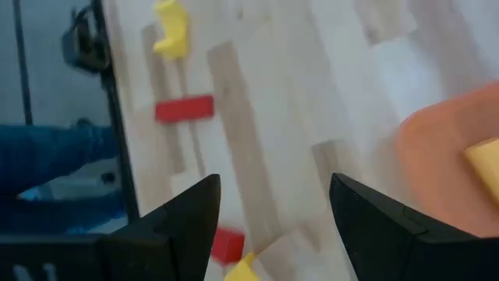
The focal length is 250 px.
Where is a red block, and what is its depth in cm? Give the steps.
Pixel: (189, 108)
Edge pixels: (182, 98), (186, 120)
Span in pixels = √((186 − 182)² + (120 − 98)²) = 22 px
Physical span ≈ 2.7 cm
Depth = focal length × physical span ÷ span in pixels = 250 × 2.7 ÷ 22 = 30.7 cm
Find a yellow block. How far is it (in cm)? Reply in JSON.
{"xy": [172, 46], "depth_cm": 30.5}
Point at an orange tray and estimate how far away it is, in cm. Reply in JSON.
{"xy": [449, 126], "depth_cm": 23.1}
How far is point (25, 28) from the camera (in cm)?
177.8
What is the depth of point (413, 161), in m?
0.24
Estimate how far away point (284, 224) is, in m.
0.27
